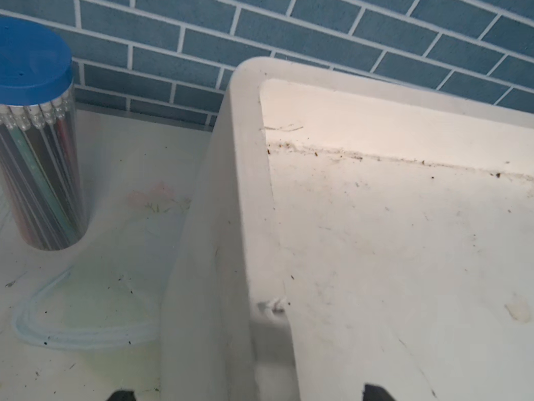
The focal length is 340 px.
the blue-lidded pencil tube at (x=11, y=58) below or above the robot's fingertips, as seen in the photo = above
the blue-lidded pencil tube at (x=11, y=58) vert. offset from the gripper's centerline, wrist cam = 6.4 cm up
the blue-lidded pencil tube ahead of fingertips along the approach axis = 17.2 cm
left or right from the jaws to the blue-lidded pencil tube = left
